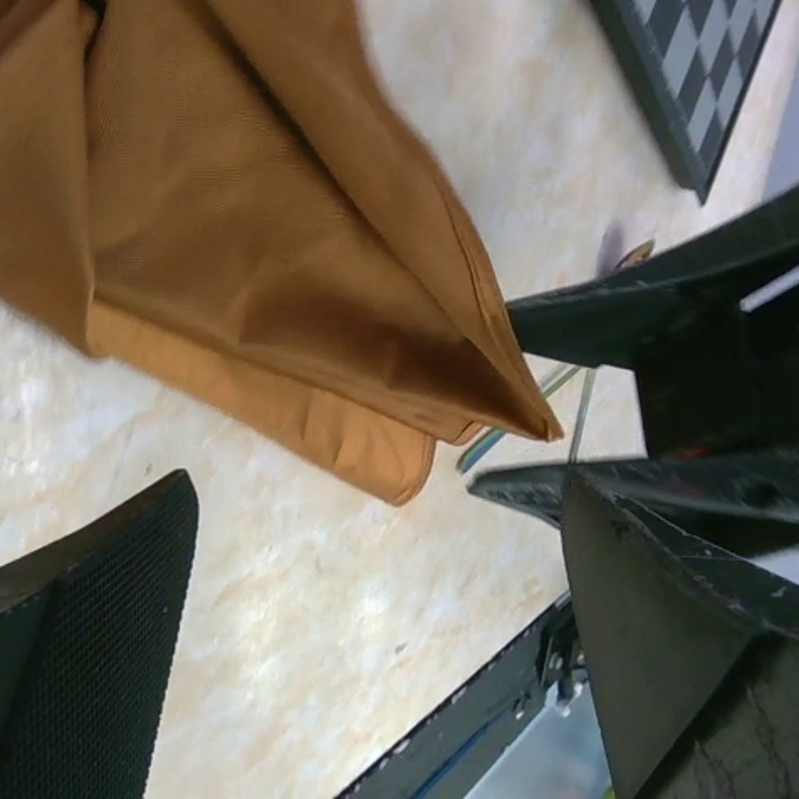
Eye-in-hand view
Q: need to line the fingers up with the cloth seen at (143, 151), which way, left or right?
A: Left.
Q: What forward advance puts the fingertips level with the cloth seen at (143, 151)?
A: 93 millimetres.
